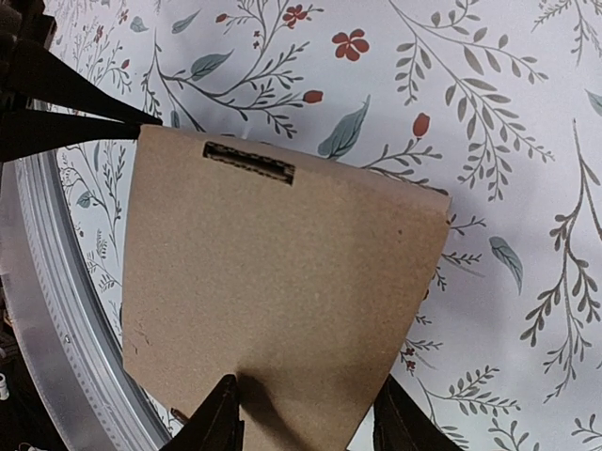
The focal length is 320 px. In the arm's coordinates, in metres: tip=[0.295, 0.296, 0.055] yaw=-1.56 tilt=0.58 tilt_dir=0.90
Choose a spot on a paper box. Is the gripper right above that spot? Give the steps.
Paper box: at (280, 265)
Where the gripper would land: (306, 388)
Error right in the picture ≈ -0.001 m
Error up in the picture ≈ 0.043 m
Picture right, in the arm's axes = (cos(yaw), sin(yaw)) = (cos(-1.56), sin(-1.56)) = (0.011, -1.000)
Picture up, in the arm's axes = (-sin(yaw), cos(yaw)) = (1.000, 0.011)
Move = error right · picture right + error up · picture up = -0.001 · (0.011, -1.000) + 0.043 · (1.000, 0.011) = (0.043, 0.001) m
Target = tip + move = (0.295, 0.296) + (0.043, 0.001) = (0.338, 0.297) m
Length of the move = √(0.043² + 0.001²) = 0.043 m
Lined up (within 0.02 m)? 0.043 ≥ 0.02, so no
